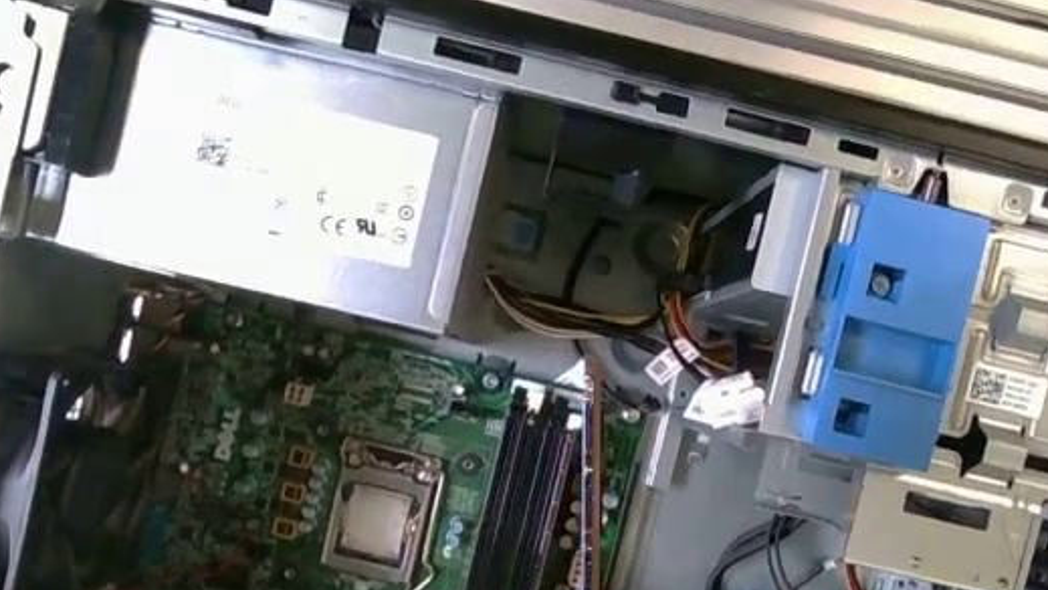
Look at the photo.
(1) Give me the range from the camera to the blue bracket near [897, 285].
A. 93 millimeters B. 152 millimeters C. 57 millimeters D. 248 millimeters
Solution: D. 248 millimeters
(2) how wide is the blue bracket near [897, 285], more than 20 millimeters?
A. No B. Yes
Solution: B. Yes
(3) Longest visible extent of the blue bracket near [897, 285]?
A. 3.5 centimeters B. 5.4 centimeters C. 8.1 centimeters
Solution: C. 8.1 centimeters
